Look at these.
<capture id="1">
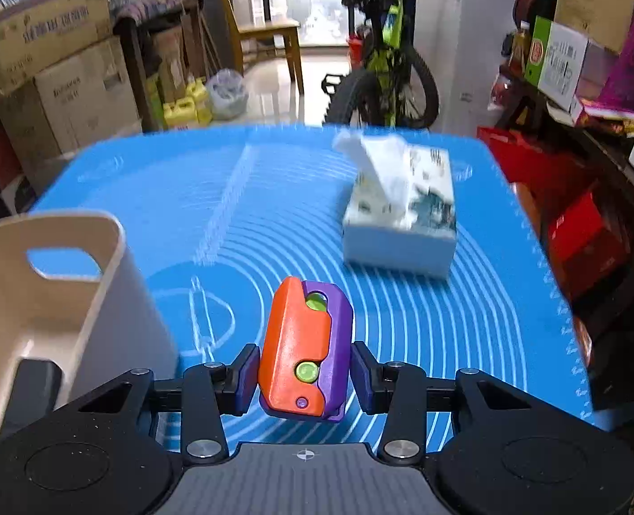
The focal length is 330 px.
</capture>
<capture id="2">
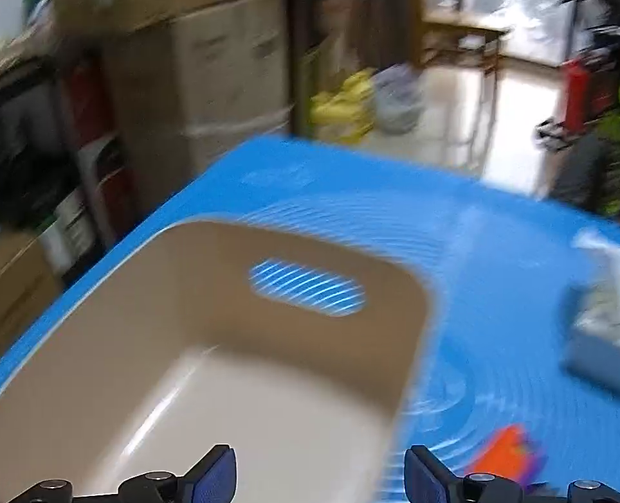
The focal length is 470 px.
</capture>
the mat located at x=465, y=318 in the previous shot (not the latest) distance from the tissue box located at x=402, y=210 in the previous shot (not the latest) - 10.0 cm.
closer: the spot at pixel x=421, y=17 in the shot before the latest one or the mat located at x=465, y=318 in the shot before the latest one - The mat located at x=465, y=318 in the shot before the latest one.
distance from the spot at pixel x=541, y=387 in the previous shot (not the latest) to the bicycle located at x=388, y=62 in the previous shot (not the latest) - 85.3 cm.
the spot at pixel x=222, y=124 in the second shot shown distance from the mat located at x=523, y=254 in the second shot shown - 82.0 cm.
